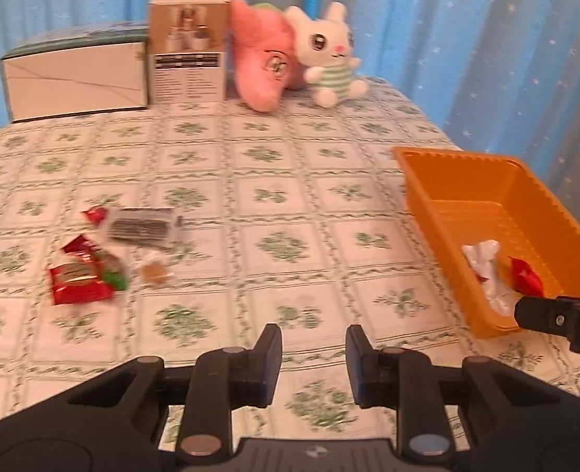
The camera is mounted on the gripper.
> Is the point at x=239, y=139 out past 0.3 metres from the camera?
Yes.
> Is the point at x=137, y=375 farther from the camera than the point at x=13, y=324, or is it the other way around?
The point at x=13, y=324.
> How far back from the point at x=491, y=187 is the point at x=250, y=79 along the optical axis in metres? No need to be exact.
0.12 metres.
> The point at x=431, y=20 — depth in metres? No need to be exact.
0.80 metres.
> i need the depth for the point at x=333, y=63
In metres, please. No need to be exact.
0.63 metres.
